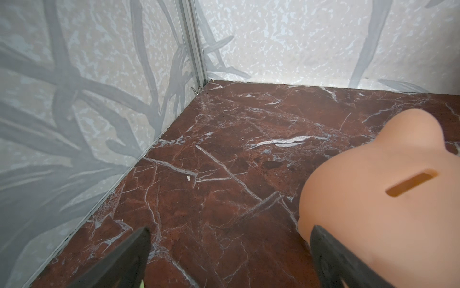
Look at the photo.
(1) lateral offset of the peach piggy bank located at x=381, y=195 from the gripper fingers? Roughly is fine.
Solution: Looks like 0.09 m to the right.
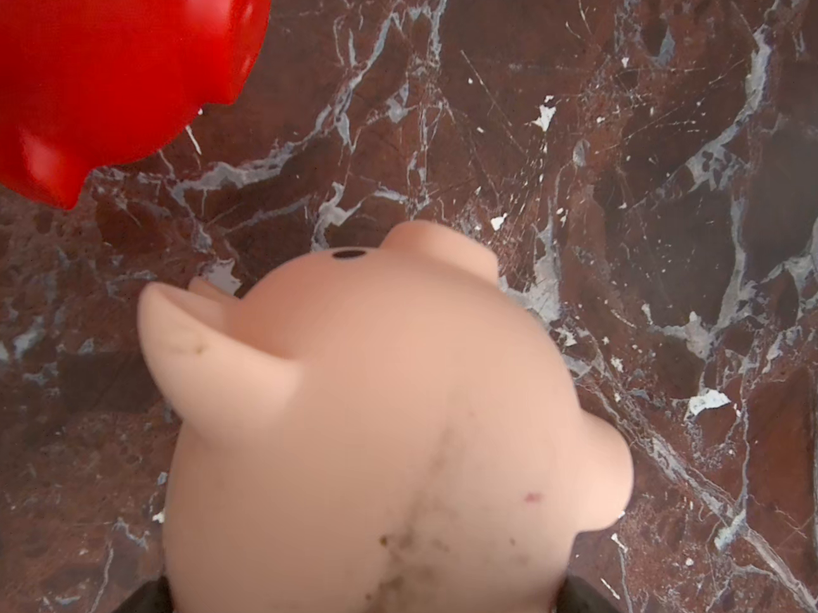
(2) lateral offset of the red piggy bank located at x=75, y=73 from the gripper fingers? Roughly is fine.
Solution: Looks like 0.06 m to the left.
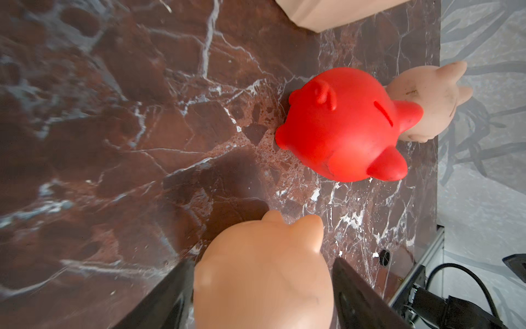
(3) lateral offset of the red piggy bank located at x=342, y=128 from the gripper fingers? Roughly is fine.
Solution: Looks like 0.07 m to the right.
